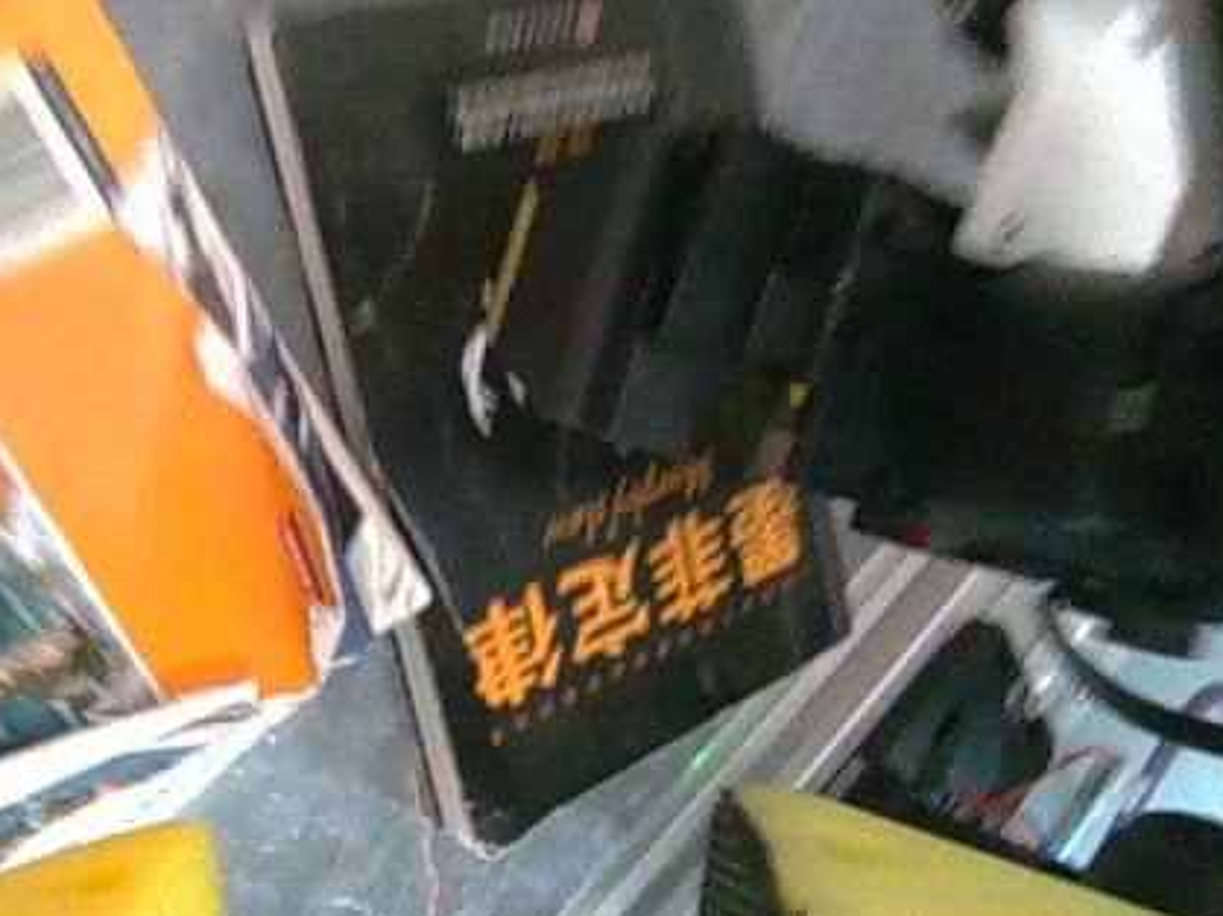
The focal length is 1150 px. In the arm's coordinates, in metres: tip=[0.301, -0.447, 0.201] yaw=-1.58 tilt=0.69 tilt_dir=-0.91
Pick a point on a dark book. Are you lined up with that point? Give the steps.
Dark book: at (621, 595)
Where the gripper would land if lowered vertically: (27, 568)
Error right in the picture: about 0.152 m
Error up in the picture: about -0.023 m
Picture right, in the arm's axes = (cos(yaw), sin(yaw)) = (cos(-1.58), sin(-1.58)) = (-0.009, -1.000)
Picture up, in the arm's axes = (-sin(yaw), cos(yaw)) = (1.000, -0.009)
Move = error right * picture right + error up * picture up = 0.152 * (-0.009, -1.000) + (-0.023) * (1.000, -0.009) = (-0.024, -0.152) m
Goal = tip + move = (0.301, -0.447) + (-0.024, -0.152) = (0.277, -0.599) m
Length of the move = sqrt((-0.024)^2 + (-0.152)^2) = 0.154 m
Lined up (within 0.02 m)? 0.154 >= 0.02, so no
